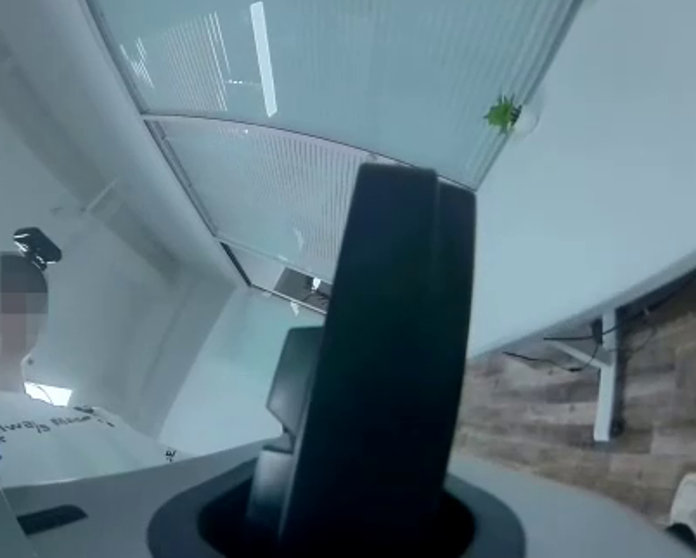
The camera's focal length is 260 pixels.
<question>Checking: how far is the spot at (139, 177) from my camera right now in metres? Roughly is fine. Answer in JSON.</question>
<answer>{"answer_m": 1.4}</answer>
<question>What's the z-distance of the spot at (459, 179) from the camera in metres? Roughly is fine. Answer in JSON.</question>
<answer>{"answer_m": 0.8}</answer>
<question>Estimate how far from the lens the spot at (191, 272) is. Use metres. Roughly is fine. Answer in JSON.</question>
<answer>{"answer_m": 2.7}</answer>
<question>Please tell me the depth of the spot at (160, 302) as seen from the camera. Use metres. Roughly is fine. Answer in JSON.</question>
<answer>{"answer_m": 2.5}</answer>
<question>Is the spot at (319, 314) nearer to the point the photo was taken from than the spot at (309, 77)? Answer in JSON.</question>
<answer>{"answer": false}</answer>
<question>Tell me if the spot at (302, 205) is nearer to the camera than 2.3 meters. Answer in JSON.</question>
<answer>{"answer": true}</answer>
